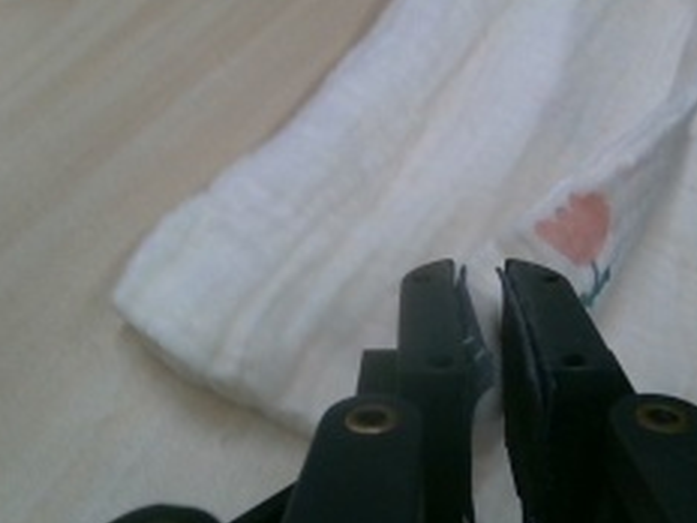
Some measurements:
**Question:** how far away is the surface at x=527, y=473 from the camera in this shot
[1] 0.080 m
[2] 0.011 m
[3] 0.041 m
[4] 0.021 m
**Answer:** 1

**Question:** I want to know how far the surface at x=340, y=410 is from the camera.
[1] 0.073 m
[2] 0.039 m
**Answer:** 1

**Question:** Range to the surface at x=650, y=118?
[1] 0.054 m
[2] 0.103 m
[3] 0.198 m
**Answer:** 3

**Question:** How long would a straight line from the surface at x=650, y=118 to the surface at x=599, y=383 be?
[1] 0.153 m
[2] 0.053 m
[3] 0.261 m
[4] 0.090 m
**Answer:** 1

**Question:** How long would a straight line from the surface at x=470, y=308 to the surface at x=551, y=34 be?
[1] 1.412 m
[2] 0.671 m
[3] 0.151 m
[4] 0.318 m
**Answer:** 3

